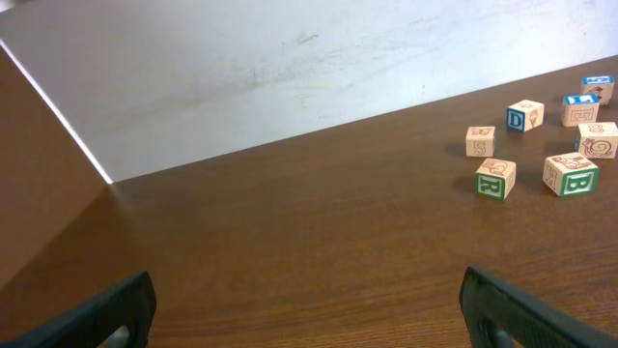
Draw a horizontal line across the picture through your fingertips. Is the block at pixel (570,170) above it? yes
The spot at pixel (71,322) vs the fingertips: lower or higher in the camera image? lower
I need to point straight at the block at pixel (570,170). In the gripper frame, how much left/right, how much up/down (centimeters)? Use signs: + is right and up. [+24.9, -5.5]
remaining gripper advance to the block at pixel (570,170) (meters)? 0.198
